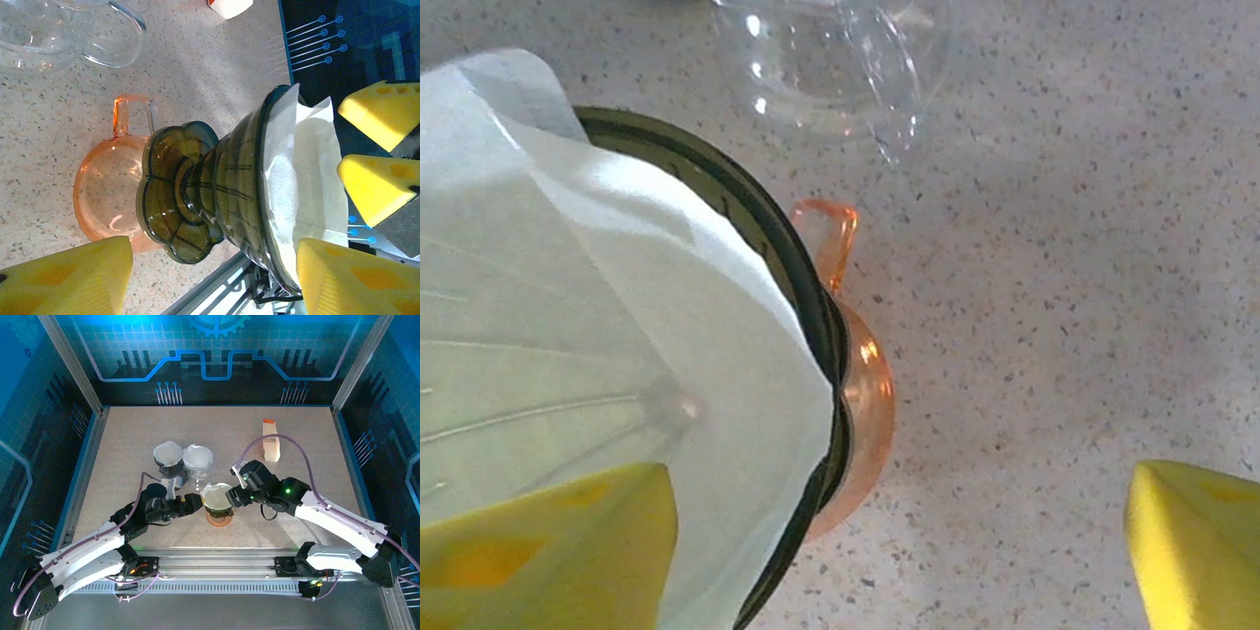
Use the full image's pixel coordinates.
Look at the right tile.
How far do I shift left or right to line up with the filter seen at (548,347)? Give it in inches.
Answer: left by 3.2 in
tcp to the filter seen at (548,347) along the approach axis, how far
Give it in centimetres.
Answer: ~6.0 cm
